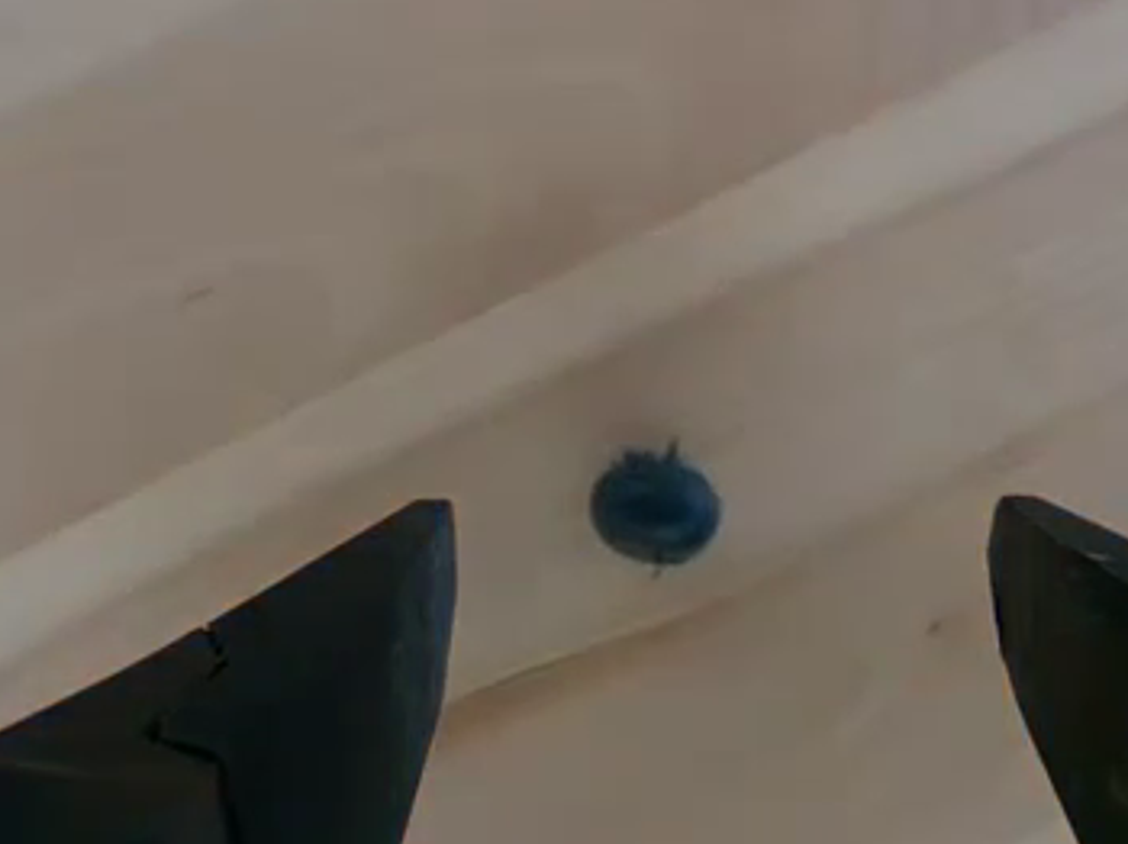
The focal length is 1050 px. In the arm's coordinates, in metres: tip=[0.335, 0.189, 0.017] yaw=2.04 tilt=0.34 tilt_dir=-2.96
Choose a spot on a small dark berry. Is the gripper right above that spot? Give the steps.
Small dark berry: pixel (655, 507)
Spot straight below the gripper: (660, 506)
Gap right in the image ~ -0.001 m
Gap up in the image ~ 0.000 m
Image right, in the arm's axes = (cos(yaw), sin(yaw)) = (cos(2.04), sin(2.04)) = (-0.452, 0.892)
Image up, in the arm's axes = (-sin(yaw), cos(yaw)) = (-0.892, -0.452)
Move = gap right * image right + gap up * image up = -0.001 * (-0.452, 0.892) + 0.000 * (-0.892, -0.452) = (0.000, -0.001) m
Goal = tip + move = (0.335, 0.189) + (0.000, -0.001) = (0.335, 0.188) m
Length of the move = sqrt(0.000**2 + (-0.001)**2) = 0.001 m
Lined up (within 0.02 m)? 0.001 < 0.02, so yes
